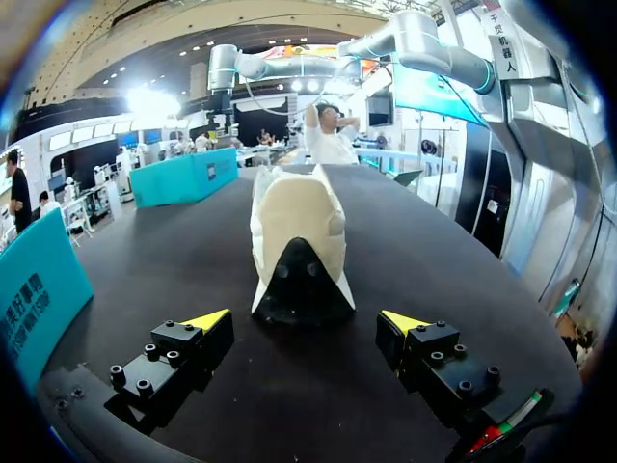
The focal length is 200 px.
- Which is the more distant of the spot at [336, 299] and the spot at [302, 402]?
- the spot at [336, 299]
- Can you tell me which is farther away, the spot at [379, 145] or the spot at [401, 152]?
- the spot at [379, 145]
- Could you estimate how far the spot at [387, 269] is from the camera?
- 23.8cm
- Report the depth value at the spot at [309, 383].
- 11.8cm
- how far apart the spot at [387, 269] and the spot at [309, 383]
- 16.7cm
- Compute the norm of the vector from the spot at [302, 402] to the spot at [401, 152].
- 245.9cm
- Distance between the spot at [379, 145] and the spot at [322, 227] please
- 557.6cm
